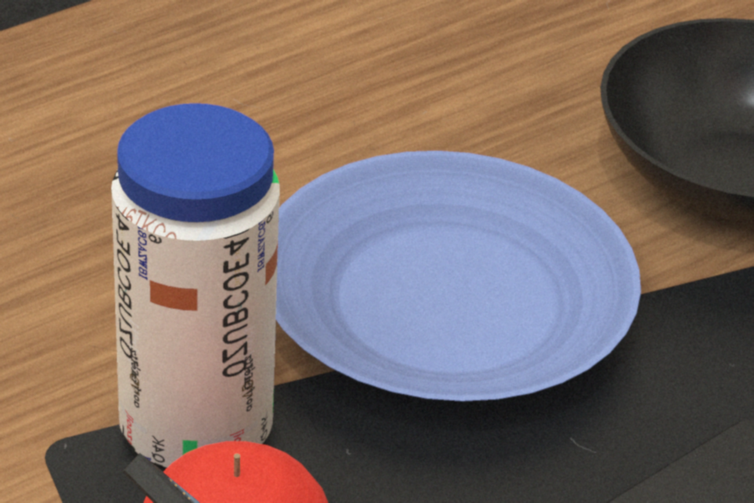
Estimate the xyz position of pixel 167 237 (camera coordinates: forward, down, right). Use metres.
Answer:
(0.840, -0.005, -0.080)

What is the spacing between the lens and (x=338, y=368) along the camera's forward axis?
94.7 cm

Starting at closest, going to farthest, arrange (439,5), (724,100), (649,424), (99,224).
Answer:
1. (649,424)
2. (99,224)
3. (724,100)
4. (439,5)

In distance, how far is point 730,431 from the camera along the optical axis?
0.95 m

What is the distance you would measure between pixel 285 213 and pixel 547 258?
0.13m

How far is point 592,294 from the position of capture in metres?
1.01

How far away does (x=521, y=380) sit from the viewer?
959mm

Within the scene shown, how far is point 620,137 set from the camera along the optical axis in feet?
3.46

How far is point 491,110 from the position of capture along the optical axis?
1.14m

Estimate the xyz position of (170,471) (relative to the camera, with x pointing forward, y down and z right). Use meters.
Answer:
(0.841, 0.084, -0.079)

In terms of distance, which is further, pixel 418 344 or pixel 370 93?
pixel 370 93

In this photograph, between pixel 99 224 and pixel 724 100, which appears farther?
pixel 724 100

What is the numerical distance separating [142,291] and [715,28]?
1.320 ft

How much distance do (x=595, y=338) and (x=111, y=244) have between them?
23.5cm

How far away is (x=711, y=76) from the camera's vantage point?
1.14 metres

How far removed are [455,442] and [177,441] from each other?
0.405 feet

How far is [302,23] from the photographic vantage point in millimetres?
1190

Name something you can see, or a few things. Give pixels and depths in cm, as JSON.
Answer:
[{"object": "plate", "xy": [452, 276], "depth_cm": 102.8}]
